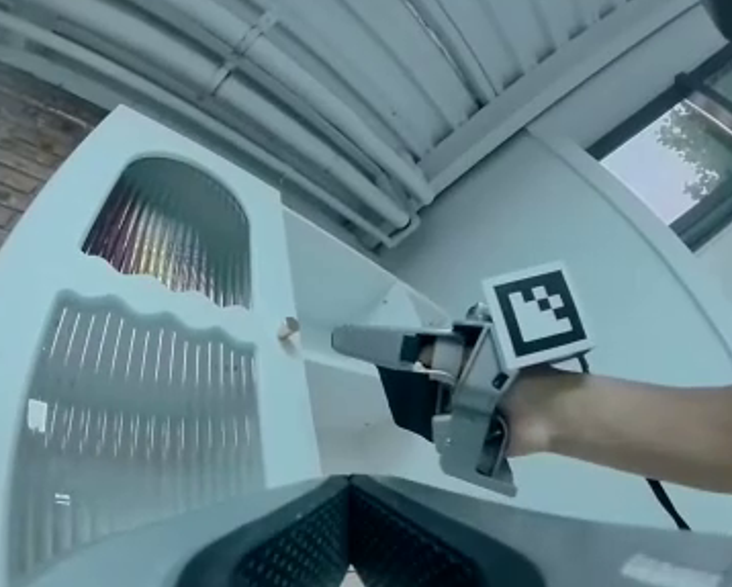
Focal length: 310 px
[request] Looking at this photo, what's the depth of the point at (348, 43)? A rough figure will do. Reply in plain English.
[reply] I'd say 116 cm.
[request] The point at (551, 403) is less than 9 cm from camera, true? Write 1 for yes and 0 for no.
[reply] 0
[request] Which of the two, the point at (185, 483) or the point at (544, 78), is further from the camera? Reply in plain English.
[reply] The point at (544, 78), I'd say.
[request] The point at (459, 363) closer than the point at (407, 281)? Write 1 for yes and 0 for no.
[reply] 1
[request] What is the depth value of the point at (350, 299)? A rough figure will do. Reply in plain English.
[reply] About 80 cm from the camera.
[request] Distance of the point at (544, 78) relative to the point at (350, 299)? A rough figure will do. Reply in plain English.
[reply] The distance is about 156 cm.
